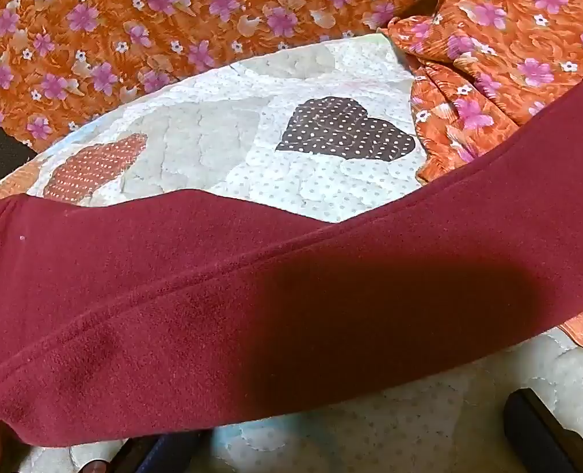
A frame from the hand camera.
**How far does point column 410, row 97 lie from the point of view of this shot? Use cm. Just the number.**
21.3

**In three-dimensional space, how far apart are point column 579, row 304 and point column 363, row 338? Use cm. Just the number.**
8.3

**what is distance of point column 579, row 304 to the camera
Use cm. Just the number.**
9.5

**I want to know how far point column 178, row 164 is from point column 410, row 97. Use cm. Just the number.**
14.9

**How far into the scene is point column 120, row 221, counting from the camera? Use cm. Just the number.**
14.5

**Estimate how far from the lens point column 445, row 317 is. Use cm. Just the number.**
10.0

